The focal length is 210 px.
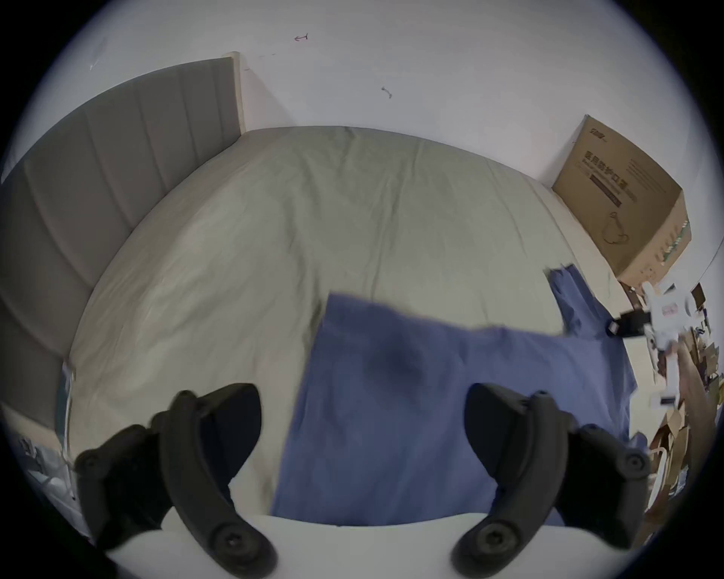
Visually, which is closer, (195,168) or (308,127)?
(195,168)

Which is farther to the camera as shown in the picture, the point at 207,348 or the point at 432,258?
the point at 432,258

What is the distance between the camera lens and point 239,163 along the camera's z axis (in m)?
0.439

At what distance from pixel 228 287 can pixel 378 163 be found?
0.437 meters

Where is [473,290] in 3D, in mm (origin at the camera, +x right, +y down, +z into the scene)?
(151, 0, 267)

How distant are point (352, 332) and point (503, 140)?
3.327ft

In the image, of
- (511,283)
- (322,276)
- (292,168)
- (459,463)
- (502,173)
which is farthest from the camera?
(502,173)

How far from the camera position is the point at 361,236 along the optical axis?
0.299m

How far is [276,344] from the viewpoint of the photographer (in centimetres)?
19.9

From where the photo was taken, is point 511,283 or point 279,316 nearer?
point 279,316

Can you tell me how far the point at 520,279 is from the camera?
293 mm

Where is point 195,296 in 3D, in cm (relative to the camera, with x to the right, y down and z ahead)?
(-20.9, 0.8, 21.6)

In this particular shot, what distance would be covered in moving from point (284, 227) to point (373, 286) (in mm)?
163

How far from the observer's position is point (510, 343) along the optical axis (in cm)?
21.1

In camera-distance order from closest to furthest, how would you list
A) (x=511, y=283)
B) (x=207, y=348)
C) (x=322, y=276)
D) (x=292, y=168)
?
(x=207, y=348), (x=322, y=276), (x=511, y=283), (x=292, y=168)

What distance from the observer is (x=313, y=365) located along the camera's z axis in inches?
7.23

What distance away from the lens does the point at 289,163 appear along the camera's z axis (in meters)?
0.433

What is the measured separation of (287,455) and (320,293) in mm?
170

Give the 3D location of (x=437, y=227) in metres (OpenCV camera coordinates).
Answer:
(0.125, -0.106, 0.335)

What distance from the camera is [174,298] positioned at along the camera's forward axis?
0.210 metres

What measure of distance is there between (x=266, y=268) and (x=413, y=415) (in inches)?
9.14

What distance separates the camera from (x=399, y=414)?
6.51 inches

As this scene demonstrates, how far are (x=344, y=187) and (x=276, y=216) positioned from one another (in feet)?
0.477
